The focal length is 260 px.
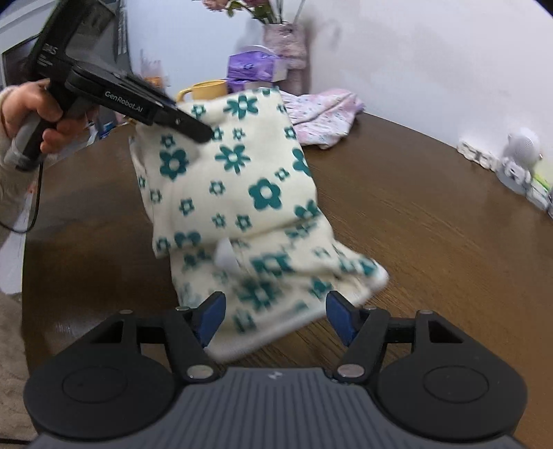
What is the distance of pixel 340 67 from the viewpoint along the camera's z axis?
611 mm

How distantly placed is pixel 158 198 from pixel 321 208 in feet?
0.577

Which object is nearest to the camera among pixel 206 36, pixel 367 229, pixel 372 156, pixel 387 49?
pixel 367 229

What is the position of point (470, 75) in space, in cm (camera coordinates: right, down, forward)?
(42.6, -35.0, 36.3)

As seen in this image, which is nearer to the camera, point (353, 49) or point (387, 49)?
point (387, 49)

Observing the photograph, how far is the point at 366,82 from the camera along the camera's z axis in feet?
1.904

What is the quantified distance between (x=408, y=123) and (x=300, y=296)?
58.2cm

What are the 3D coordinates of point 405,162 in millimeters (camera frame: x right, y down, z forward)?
(220, -123, 392)

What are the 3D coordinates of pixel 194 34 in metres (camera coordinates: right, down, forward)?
(-0.441, -1.072, 1.027)

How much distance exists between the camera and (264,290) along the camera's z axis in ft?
0.647

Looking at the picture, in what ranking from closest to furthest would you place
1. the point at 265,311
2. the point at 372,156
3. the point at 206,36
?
the point at 265,311 → the point at 372,156 → the point at 206,36

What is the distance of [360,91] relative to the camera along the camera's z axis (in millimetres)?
610

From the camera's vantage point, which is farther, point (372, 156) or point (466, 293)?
point (372, 156)

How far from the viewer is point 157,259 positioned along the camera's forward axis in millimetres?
238

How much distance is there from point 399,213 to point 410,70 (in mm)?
453

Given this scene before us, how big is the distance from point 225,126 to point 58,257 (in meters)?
0.259

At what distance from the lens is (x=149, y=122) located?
167 mm

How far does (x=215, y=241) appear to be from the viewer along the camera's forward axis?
21.9 centimetres

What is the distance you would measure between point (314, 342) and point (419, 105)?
1.992 feet

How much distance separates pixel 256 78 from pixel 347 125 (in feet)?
0.969

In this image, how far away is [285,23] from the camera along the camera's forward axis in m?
0.541

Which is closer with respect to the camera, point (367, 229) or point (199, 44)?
point (367, 229)

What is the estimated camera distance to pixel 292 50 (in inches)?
23.57
